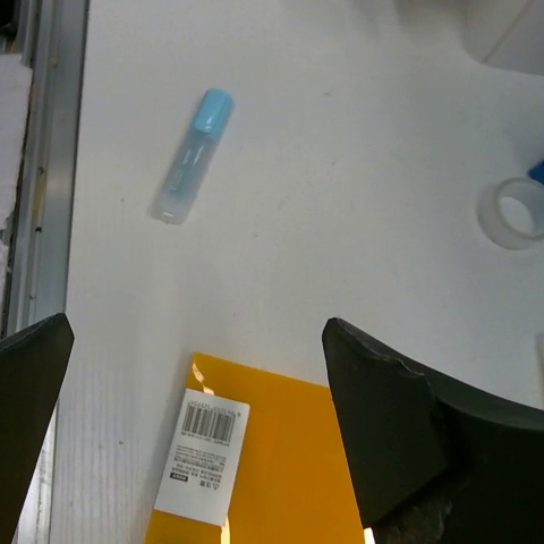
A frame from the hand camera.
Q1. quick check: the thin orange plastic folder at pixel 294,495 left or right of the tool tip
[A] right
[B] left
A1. [A]

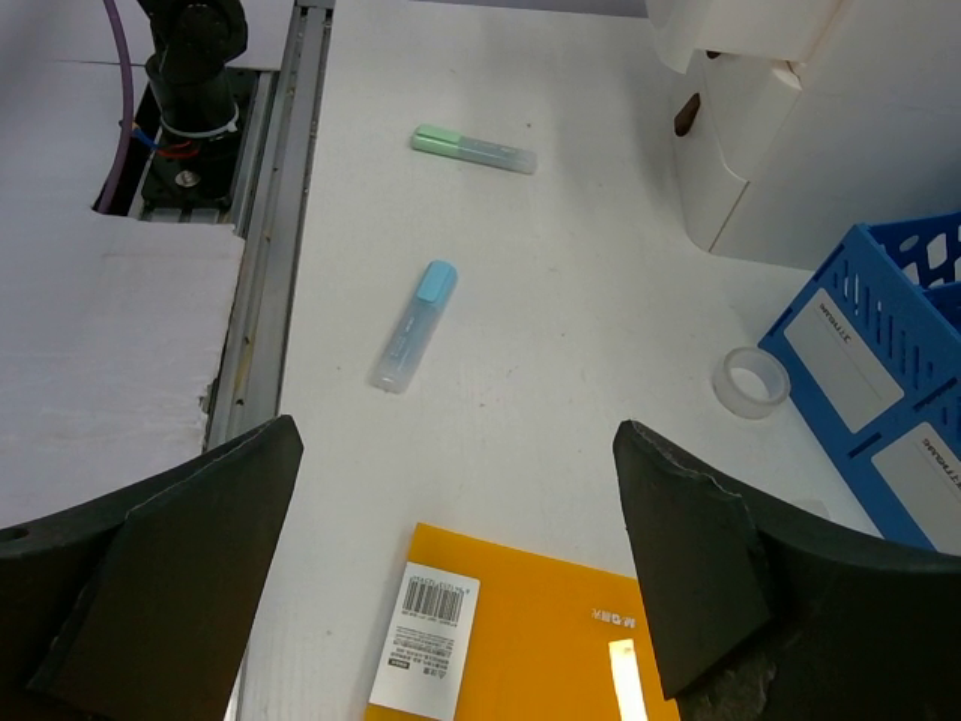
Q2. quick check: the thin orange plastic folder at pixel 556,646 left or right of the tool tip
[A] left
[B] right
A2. [B]

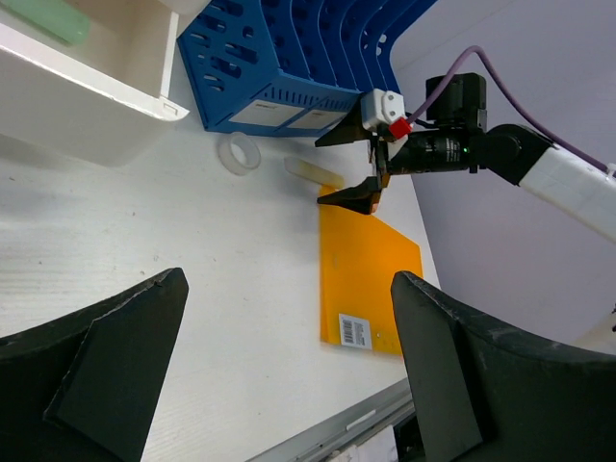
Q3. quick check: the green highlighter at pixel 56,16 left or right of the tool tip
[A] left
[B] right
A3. [A]

